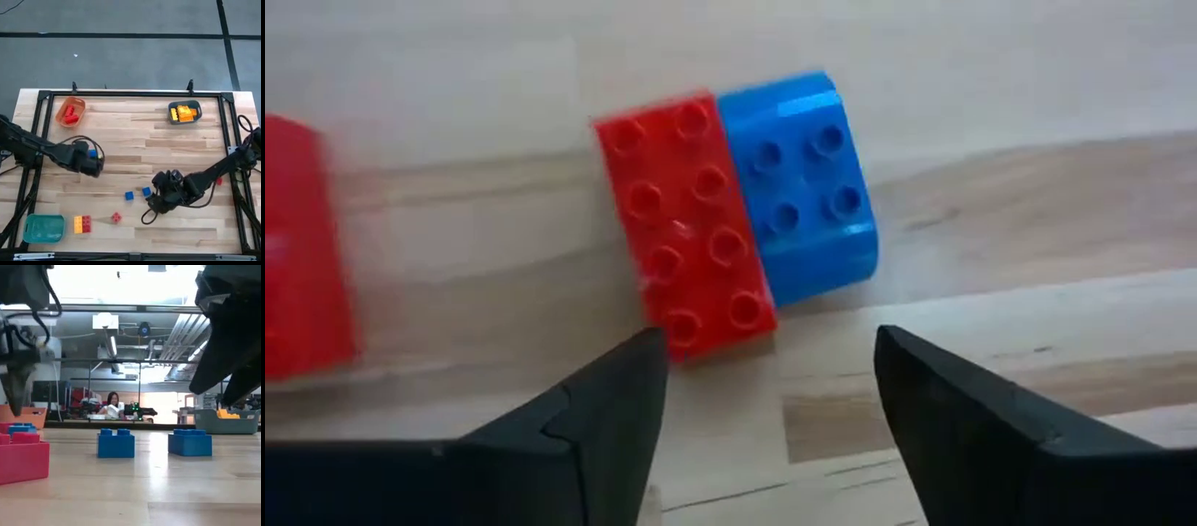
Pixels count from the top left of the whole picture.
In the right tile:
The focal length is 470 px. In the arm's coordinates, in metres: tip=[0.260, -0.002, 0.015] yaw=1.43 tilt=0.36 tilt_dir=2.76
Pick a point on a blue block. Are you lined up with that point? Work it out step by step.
Blue block: at (796, 185)
Where the gripper would land: (757, 330)
Error right in the picture ≈ 0.005 m
Error up in the picture ≈ 0.039 m
Picture right, in the arm's axes = (cos(yaw), sin(yaw)) = (cos(1.43), sin(1.43)) = (0.140, 0.990)
Picture up, in the arm's axes = (-sin(yaw), cos(yaw)) = (-0.990, 0.140)
Move = error right · picture right + error up · picture up = 0.005 · (0.140, 0.990) + 0.039 · (-0.990, 0.140) = (-0.038, 0.010) m
Goal = tip + move = (0.260, -0.002) + (-0.038, 0.010) = (0.222, 0.008) m
Length of the move = √((-0.038)² + 0.010²) = 0.039 m
Lined up (within 0.02 m)? 0.039 ≥ 0.02, so no
